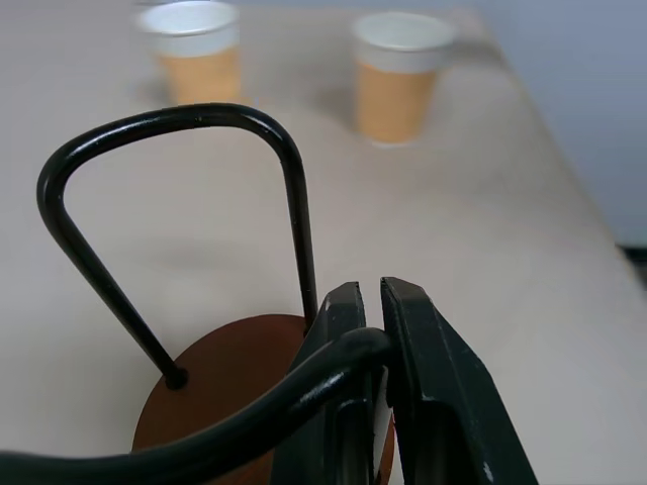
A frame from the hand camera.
The real-world distance between the point at [165, 32] and the point at [364, 32] is approximately 147 millimetres.
The vector from the point at [488, 390] to the point at [202, 63] has a length of 320 millimetres.
The point at [165, 32] lies at roughly 292 millimetres from the camera.
Of the pair the point at [641, 308] and the point at [364, 32], the one farther out is the point at [364, 32].
From the point at [641, 308] to the point at [428, 327] it is 222 millimetres.
The depth of the point at [202, 63] minus the depth of the point at [428, 327] comes out to 236 millimetres.
